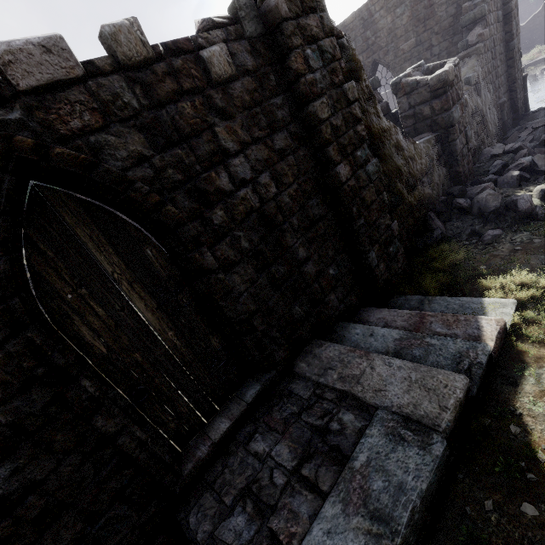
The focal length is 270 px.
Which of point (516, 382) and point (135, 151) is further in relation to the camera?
point (516, 382)

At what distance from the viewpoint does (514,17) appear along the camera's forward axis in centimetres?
1224

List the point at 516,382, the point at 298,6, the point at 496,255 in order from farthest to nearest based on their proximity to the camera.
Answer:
the point at 496,255 > the point at 298,6 > the point at 516,382

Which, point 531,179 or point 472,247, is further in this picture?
point 531,179

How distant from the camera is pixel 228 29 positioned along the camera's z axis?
3682mm

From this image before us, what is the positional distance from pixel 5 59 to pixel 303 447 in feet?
16.0

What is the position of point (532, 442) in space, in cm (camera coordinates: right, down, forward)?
(290, 189, 304)

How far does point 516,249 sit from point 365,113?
4311 mm

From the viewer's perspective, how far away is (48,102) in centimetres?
250

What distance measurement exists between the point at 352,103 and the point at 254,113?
2.06m

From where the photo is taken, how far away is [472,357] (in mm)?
3535

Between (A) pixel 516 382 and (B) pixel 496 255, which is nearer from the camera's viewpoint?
(A) pixel 516 382

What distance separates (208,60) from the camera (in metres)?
3.42

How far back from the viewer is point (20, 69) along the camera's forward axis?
232 cm

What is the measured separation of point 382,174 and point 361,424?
5.16 metres

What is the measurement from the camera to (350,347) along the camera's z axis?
468cm

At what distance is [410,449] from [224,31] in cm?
553

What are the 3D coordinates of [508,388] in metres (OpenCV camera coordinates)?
(3.11, 1.53, 3.59)

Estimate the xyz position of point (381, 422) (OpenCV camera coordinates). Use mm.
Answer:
(1275, 1765, 3199)

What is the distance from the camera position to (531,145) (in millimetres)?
9297

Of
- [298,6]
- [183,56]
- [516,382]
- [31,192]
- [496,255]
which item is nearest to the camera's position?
[31,192]

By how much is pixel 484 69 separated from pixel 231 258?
13931 mm

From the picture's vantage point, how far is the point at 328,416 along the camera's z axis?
3.62 meters
